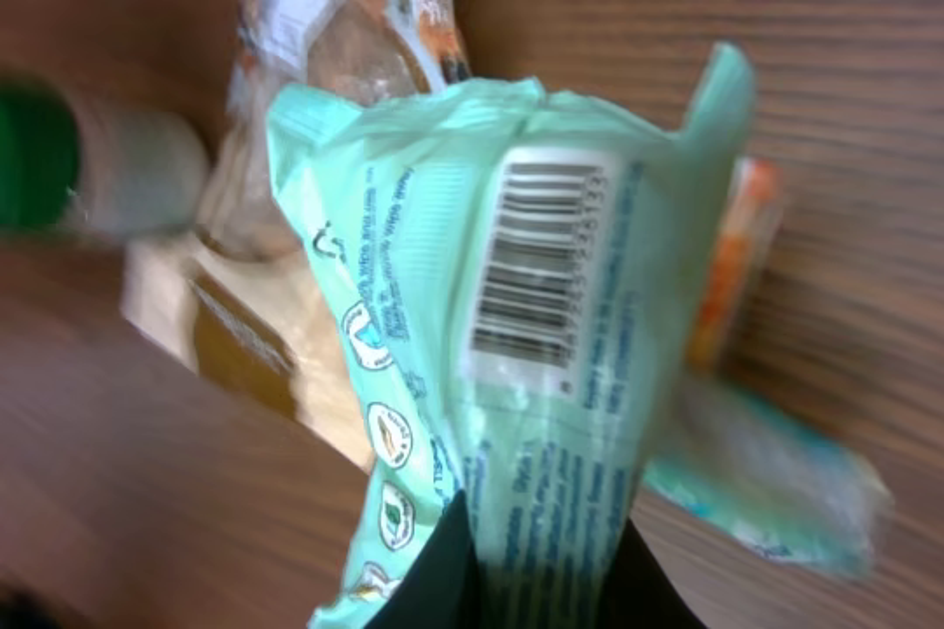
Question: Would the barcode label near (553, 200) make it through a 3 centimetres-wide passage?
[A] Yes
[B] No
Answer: A

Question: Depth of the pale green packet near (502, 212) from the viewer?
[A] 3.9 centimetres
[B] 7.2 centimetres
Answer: B

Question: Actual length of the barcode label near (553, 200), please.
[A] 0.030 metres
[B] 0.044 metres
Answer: A

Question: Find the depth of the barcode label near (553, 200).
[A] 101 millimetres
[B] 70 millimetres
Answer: B

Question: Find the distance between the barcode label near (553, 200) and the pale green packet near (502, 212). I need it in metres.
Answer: 0.007 metres

